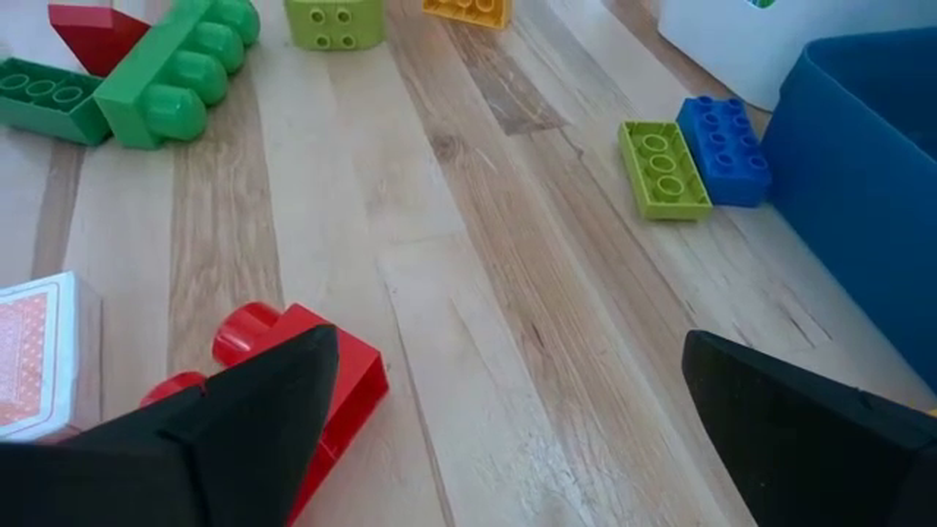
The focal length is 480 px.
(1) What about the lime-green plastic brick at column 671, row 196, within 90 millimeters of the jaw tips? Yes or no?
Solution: no
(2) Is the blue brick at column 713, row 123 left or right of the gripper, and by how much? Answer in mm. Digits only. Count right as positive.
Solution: 120
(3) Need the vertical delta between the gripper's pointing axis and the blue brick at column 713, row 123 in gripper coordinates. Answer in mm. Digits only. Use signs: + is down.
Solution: -37
